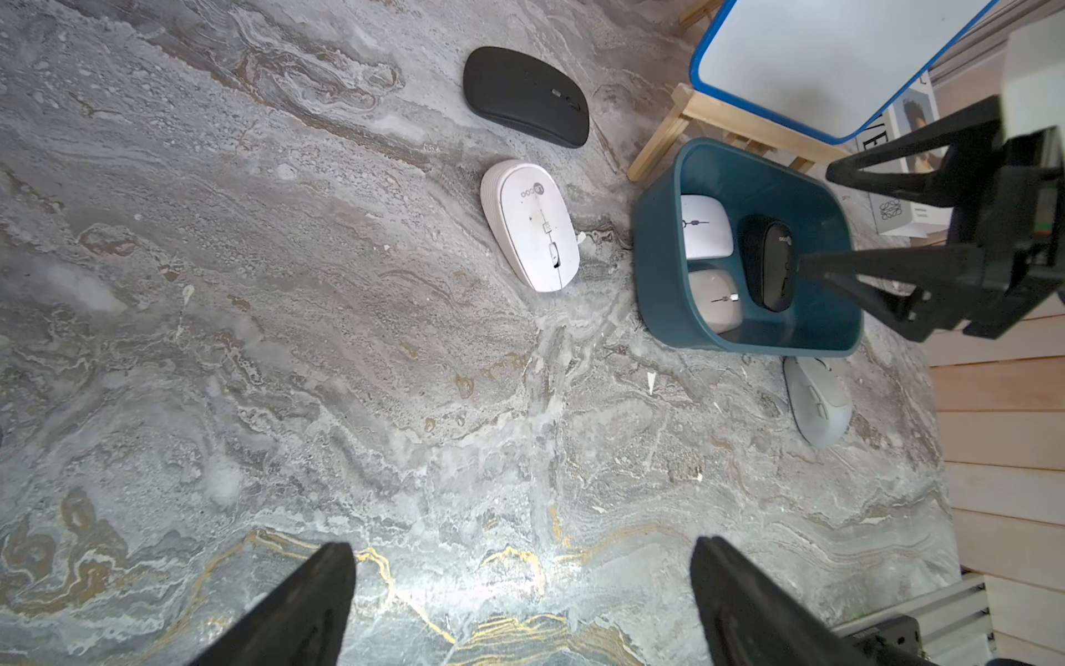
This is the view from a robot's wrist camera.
Sliding the grey-white mouse at pixel 822,408 over to the white mouse at pixel 527,213 would move it in the image in this vertical direction: up.
If the robot picked up the grey-white mouse at pixel 822,408, it would carry it to the dark mouse at pixel 519,93 by moving it to the left in the frame.
Along the image's vertical axis, the dark mouse at pixel 519,93 is displaced from the white mouse at pixel 527,213 in this direction: up.
Horizontal move in the image needed to bring the grey-white mouse at pixel 822,408 to the white mouse at pixel 527,213: left.
